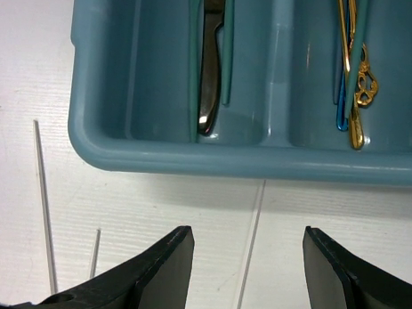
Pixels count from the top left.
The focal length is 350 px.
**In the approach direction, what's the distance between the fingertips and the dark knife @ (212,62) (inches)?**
~7.9 inches.

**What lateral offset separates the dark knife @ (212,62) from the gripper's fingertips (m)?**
Left 0.031 meters.

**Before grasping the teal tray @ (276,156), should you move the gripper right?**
Yep.

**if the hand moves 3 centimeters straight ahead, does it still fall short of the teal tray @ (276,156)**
Yep.

